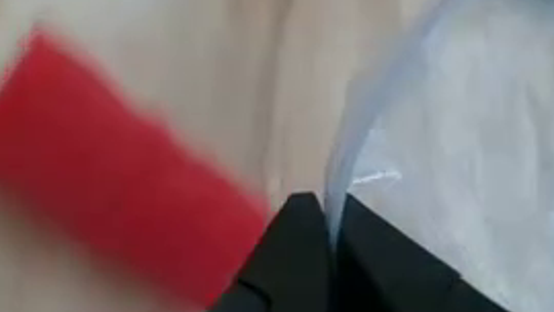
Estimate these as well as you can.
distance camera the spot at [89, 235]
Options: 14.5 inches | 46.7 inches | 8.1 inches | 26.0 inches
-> 8.1 inches
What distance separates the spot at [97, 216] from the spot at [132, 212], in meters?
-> 0.010 meters.
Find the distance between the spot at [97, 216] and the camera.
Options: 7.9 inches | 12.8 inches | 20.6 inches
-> 7.9 inches
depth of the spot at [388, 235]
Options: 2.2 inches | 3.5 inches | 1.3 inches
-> 3.5 inches
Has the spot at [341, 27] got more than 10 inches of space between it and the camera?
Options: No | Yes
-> Yes
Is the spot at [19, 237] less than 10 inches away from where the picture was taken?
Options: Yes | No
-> Yes
